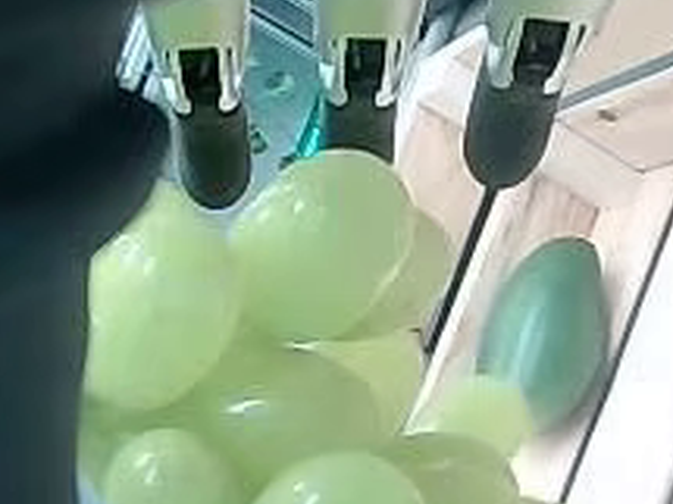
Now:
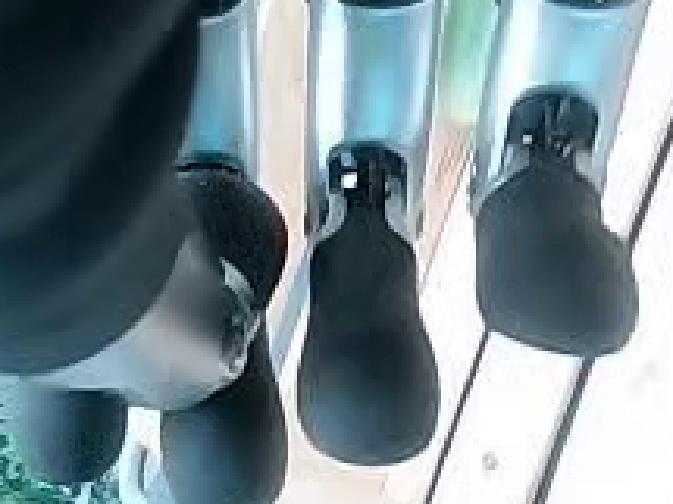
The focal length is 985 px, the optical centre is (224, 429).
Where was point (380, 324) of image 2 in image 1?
moved
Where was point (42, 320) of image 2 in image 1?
on the gripper
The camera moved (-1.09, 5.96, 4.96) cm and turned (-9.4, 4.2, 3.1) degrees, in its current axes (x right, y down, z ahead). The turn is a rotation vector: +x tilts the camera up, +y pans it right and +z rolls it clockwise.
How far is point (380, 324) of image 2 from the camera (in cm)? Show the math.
Match in image 1: it moved, so can't triangulate
Depth: about 13.6 cm
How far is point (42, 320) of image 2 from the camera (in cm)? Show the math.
Match in image 1: it moves with the camera, so can't triangulate
Depth: about 8.4 cm
